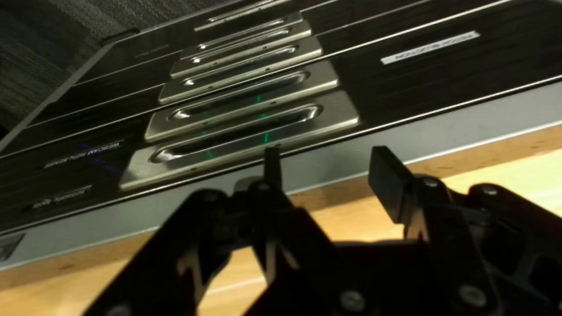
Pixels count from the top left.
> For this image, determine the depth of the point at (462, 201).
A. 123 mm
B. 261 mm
A
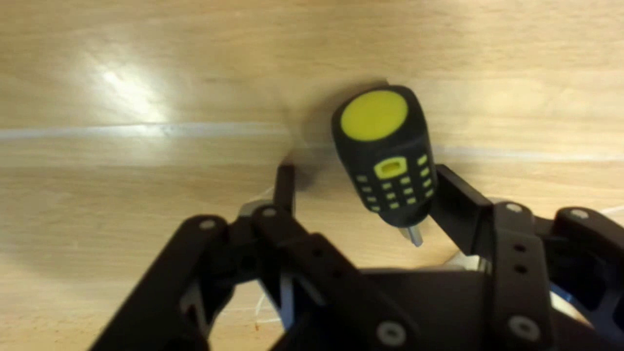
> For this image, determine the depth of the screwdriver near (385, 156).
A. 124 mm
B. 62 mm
A
